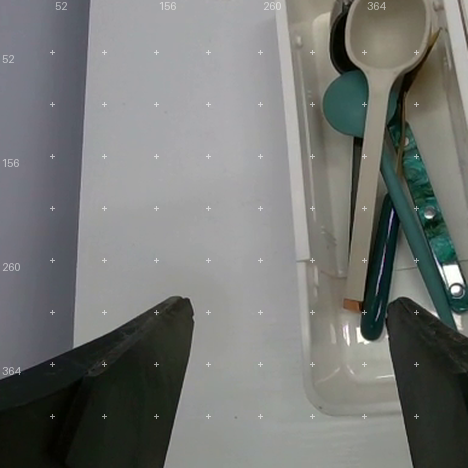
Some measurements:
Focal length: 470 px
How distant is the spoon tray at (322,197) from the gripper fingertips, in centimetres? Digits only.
13.3
